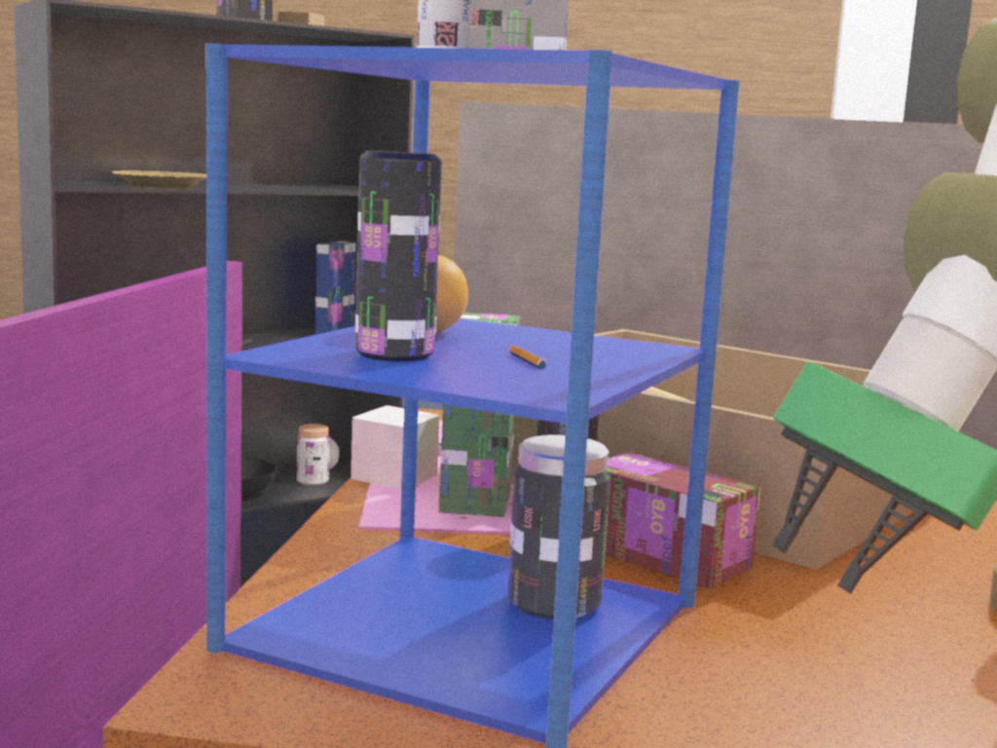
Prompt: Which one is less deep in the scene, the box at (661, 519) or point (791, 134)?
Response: the box at (661, 519)

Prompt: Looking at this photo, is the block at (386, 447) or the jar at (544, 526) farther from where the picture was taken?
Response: the block

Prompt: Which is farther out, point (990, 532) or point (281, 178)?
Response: point (281, 178)

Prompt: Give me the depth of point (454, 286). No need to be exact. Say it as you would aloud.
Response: eighty-six centimetres

